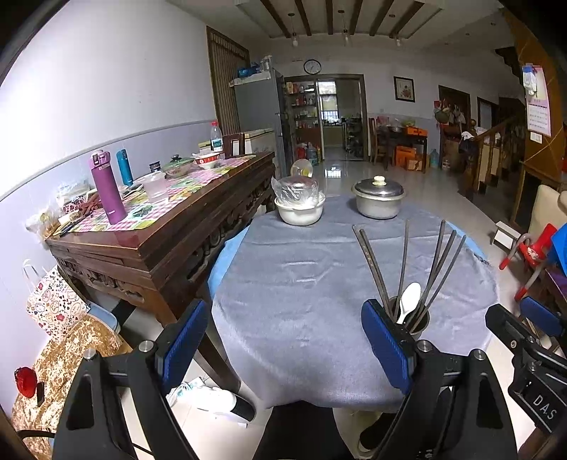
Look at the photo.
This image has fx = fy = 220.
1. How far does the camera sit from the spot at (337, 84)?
The depth is 3792 mm.
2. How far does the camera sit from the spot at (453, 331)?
The depth is 317 mm.
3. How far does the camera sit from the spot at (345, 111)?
The depth is 4182 mm.
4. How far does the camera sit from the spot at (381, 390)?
The depth is 266 mm.
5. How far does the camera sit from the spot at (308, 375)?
The depth is 315 mm.
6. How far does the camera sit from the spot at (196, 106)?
The depth is 1890 mm.
